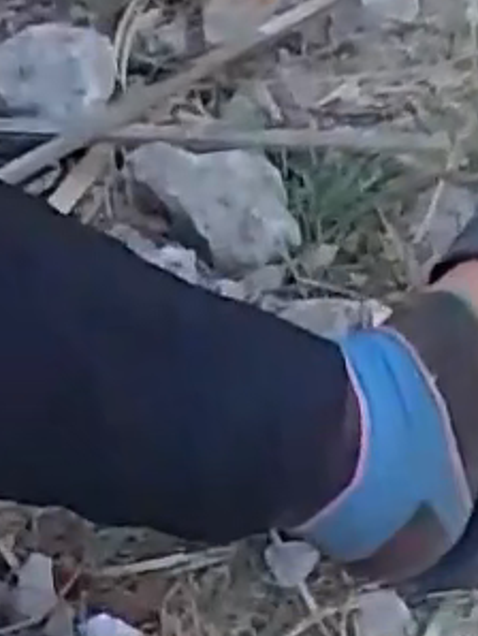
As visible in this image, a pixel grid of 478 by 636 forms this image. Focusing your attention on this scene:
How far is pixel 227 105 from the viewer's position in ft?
2.440

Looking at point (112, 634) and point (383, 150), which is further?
point (383, 150)

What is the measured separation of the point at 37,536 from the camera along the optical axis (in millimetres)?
577

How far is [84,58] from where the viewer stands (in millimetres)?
731

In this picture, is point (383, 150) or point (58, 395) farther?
point (383, 150)

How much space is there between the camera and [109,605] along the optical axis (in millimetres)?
550

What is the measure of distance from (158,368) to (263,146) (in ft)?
1.030

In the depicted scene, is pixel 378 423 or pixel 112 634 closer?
pixel 378 423

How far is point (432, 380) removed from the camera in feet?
1.621

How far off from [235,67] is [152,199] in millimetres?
120

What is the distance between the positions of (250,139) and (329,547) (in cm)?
28.7

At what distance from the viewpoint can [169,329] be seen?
42.3 centimetres

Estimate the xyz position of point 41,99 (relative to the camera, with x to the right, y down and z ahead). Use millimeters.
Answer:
(-122, -135, 738)

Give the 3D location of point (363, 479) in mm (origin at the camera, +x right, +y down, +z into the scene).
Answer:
(52, 68, 498)

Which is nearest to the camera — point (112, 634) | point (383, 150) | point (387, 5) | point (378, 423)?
point (378, 423)

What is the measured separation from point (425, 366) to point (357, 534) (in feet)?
0.271

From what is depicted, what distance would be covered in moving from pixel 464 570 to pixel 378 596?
0.041 m

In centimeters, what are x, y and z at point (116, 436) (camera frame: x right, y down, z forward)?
(-4.6, 4.4, 43.8)

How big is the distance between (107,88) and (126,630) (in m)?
0.354

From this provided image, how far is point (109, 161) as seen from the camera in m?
0.732

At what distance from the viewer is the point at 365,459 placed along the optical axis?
0.493 m

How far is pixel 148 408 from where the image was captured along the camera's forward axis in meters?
0.438

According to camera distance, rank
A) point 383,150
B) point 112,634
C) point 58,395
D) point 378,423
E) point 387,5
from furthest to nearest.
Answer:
1. point 387,5
2. point 383,150
3. point 112,634
4. point 378,423
5. point 58,395
